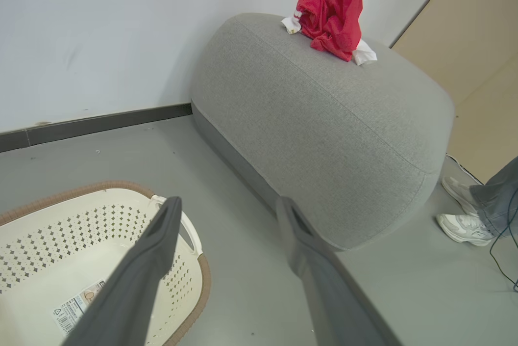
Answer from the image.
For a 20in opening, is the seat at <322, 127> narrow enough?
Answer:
yes
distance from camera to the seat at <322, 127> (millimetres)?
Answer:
roughly 420mm
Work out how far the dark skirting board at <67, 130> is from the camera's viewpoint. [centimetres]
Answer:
roughly 52.8cm
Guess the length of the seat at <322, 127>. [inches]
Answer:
roughly 21.0in
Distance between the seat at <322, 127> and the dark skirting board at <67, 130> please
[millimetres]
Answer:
roughly 531mm
